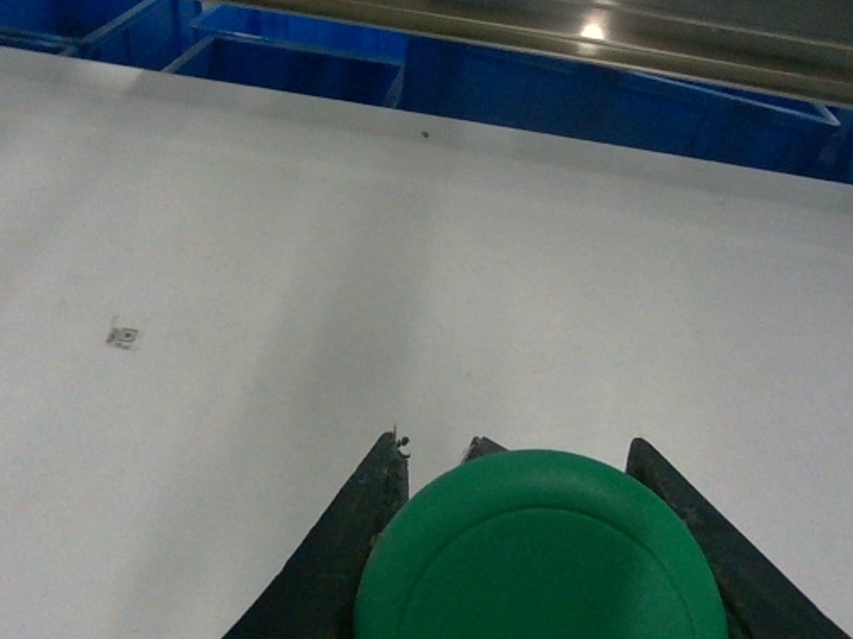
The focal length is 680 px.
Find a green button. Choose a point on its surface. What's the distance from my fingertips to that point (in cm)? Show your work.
Where the fingertips would meet: pixel (510, 455), depth ≈ 10.1 cm
Green button: pixel (543, 578), depth ≈ 6.6 cm
Ahead = object depth − fingertip depth = 6.6 − 10.1 = -3.5 cm
Right of the fingertips ≈ 0.0 cm
Down from the fingertips ≈ 0.4 cm
Total distance = √(ahead² + right² + down²) = √((-3.5)² + 0.0² + 0.4²) = 3.5 cm
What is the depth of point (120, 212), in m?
0.389
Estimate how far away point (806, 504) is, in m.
0.310
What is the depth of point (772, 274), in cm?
41.0
